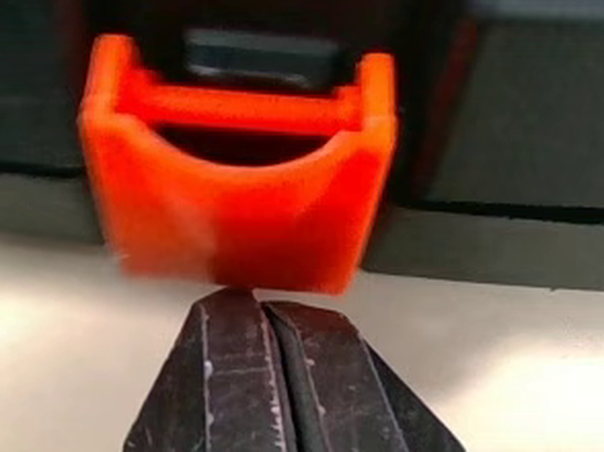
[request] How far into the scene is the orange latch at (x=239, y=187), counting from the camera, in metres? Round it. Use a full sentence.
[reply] Measured from the camera, the orange latch at (x=239, y=187) is 0.07 metres away.
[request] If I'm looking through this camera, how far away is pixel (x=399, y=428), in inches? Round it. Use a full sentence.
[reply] Along the camera's viewing axis, pixel (x=399, y=428) is 3 inches out.
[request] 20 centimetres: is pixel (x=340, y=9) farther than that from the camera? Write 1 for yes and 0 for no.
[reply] 0
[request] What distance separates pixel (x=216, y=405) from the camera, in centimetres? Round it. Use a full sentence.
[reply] From where the picture was taken, pixel (x=216, y=405) is about 7 centimetres away.
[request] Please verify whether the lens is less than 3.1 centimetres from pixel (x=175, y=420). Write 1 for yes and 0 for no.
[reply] 0
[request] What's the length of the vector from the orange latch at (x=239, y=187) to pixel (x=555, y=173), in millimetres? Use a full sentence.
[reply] From the orange latch at (x=239, y=187) to pixel (x=555, y=173) it is 34 millimetres.
